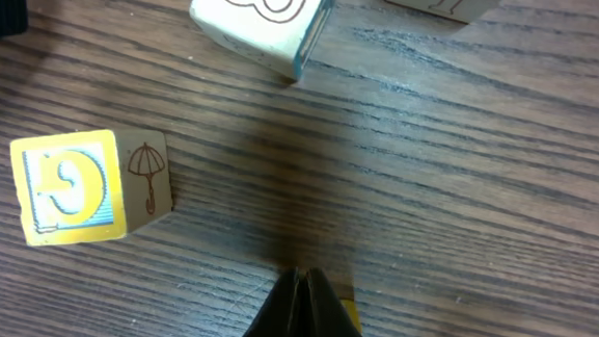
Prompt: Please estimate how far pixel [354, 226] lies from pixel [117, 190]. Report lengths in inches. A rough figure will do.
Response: 3 in

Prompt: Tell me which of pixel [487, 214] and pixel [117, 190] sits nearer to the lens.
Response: Pixel [117, 190]

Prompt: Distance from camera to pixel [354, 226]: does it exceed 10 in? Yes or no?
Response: No

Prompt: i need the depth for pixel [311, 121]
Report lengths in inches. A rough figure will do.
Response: 5 in

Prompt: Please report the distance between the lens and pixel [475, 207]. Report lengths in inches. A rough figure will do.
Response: 5 in

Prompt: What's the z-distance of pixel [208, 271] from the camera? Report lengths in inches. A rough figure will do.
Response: 5 in

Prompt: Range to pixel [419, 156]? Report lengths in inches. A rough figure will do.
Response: 5 in

